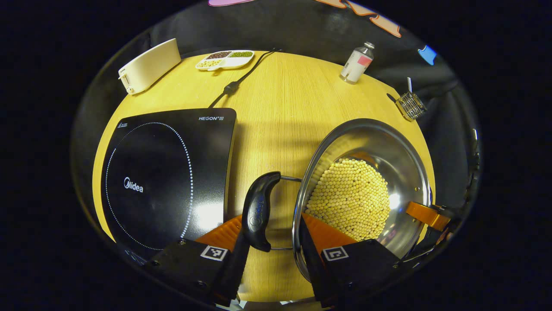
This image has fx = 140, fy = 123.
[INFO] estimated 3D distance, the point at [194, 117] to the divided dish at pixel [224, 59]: 30 centimetres
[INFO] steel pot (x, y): [388, 147]
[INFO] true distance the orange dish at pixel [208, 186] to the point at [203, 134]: Not visible
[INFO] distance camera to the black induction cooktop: 12 centimetres
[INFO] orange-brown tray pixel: No orange-brown tray visible
